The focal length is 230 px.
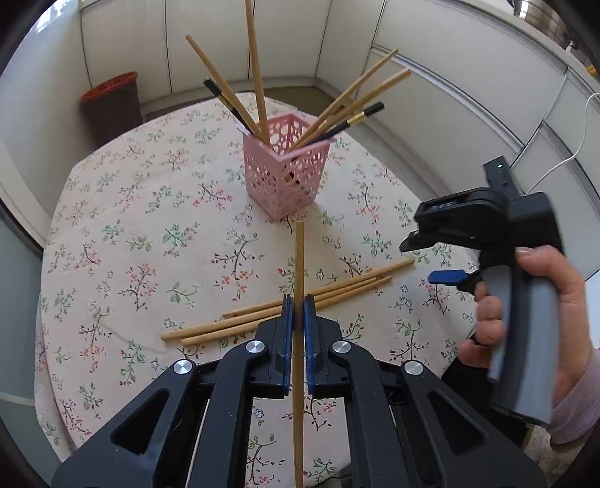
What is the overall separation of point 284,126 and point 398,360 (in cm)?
30.5

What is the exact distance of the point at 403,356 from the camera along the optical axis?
0.214 meters

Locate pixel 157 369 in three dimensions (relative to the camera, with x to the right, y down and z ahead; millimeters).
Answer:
(-141, 122, 172)

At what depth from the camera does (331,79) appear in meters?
1.012

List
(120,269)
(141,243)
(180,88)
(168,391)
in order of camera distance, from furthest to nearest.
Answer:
1. (180,88)
2. (141,243)
3. (120,269)
4. (168,391)

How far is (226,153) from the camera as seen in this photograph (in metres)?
0.345

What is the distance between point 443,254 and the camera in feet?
0.973

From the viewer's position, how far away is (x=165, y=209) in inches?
10.69

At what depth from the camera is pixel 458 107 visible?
1.696 ft

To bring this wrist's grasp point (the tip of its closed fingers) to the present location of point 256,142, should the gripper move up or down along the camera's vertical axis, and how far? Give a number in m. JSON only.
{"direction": "up", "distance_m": 0.137}

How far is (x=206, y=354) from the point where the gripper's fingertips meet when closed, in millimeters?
129

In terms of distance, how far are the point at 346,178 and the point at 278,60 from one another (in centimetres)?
107.6

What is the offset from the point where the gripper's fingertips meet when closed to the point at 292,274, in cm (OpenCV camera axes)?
(-0.8, -0.3, 12.0)

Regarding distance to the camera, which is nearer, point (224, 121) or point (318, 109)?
point (224, 121)

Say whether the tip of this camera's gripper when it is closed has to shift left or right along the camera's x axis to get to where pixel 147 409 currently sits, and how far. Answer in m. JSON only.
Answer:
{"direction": "left", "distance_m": 0.042}

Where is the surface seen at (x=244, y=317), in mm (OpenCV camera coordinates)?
(-55, 71, 217)

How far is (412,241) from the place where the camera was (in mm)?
223

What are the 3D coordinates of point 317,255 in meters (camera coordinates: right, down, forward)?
(0.021, 0.011, 0.269)

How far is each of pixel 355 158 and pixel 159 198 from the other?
12.88 inches

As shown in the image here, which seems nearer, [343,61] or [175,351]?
[175,351]

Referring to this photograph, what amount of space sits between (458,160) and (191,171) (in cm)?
78.7

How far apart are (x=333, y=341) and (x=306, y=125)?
239 mm

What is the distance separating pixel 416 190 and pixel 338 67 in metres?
0.758

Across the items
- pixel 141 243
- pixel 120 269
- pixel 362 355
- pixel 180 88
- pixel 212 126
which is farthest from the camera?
pixel 180 88

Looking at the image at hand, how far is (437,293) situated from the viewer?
0.262m

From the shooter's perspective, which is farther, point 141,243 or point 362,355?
point 141,243

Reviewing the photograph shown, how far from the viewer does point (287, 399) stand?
0.592 feet
